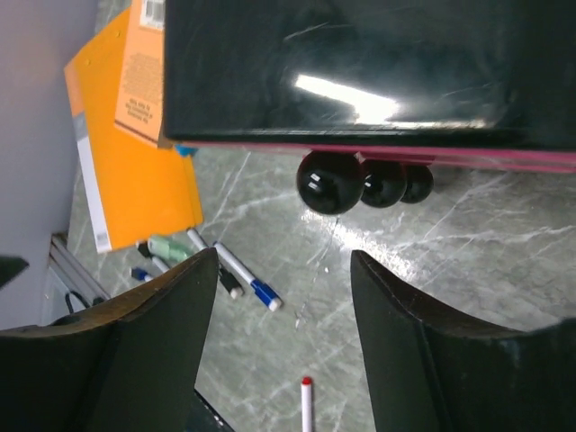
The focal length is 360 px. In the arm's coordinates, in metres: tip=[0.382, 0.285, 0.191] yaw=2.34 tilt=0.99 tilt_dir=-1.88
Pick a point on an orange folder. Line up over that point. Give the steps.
Orange folder: at (140, 184)
Where the gripper would land: (415, 228)
Gap right in the picture ≈ -0.382 m
Gap up in the picture ≈ 0.043 m
Picture right, in the arm's axes = (cos(yaw), sin(yaw)) = (cos(2.34), sin(2.34)) = (-0.696, 0.718)
Picture up, in the arm's axes = (-sin(yaw), cos(yaw)) = (-0.718, -0.696)
Move = gap right × picture right + gap up × picture up = -0.382 × (-0.696, 0.718) + 0.043 × (-0.718, -0.696) = (0.235, -0.304) m
Goal = tip + move = (0.382, 0.285) + (0.235, -0.304) = (0.617, -0.019) m
Distance to move = √(0.235² + (-0.304)²) = 0.384 m
Already lined up (within 0.02 m)? 0.384 ≥ 0.02, so no
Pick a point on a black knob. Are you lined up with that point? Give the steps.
Black knob: at (328, 177)
Where the gripper would land: (415, 228)
Gap right in the picture ≈ 0.016 m, after correcting for the viewing angle (in raw pixels, the point is left of the landing spot)
Gap up in the picture ≈ 0.033 m
Picture right, in the arm's axes = (cos(yaw), sin(yaw)) = (cos(2.34), sin(2.34)) = (-0.696, 0.718)
Picture up, in the arm's axes = (-sin(yaw), cos(yaw)) = (-0.718, -0.696)
Move = gap right × picture right + gap up × picture up = 0.016 × (-0.696, 0.718) + 0.033 × (-0.718, -0.696) = (-0.035, -0.011) m
Goal = tip + move = (0.382, 0.285) + (-0.035, -0.011) = (0.347, 0.274) m
Distance to move = √((-0.035)² + (-0.011)²) = 0.037 m
Lined up (within 0.02 m)? 0.037 ≥ 0.02, so no
